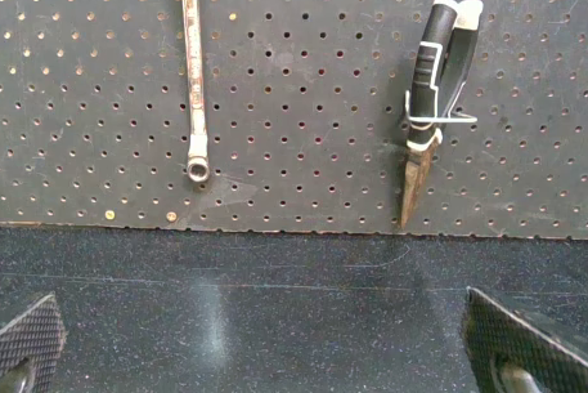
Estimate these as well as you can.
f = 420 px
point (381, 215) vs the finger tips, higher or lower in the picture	higher
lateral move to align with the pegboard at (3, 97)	left: 0.21 m
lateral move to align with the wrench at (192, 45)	left: 0.06 m
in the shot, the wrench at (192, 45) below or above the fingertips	above
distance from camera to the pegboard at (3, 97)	0.33 m
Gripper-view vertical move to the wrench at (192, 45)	up
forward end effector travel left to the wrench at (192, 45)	0.23 m
